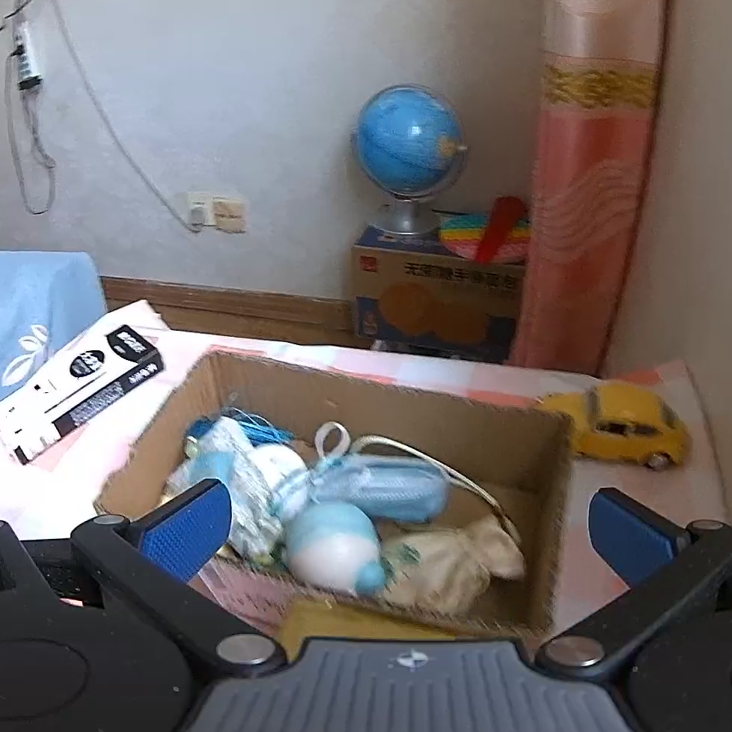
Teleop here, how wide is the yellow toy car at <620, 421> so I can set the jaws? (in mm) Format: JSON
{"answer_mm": 54}
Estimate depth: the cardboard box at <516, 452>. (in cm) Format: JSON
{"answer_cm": 31.9}
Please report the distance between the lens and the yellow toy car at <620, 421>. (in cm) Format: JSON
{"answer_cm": 34.6}
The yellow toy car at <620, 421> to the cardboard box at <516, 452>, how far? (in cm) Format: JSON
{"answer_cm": 8.1}
